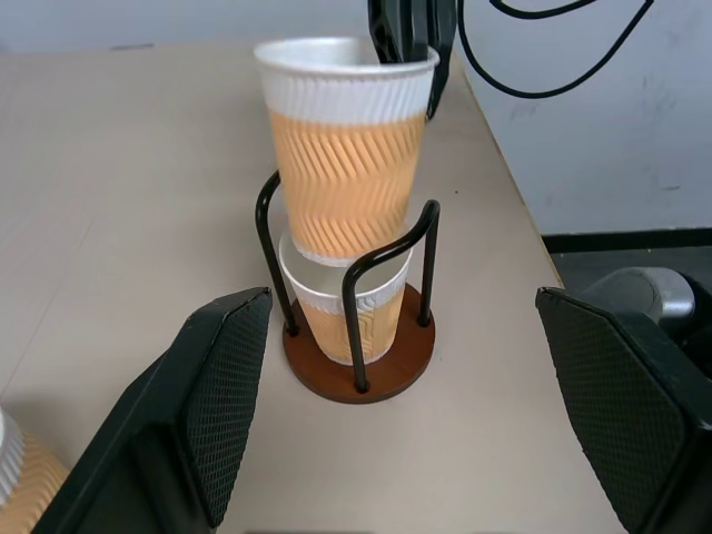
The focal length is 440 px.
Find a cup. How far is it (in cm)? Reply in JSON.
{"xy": [347, 116], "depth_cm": 16.0}
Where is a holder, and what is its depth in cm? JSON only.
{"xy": [406, 361], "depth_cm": 28.7}
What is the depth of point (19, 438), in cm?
19.8
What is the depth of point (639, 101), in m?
0.84
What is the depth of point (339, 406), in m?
0.28
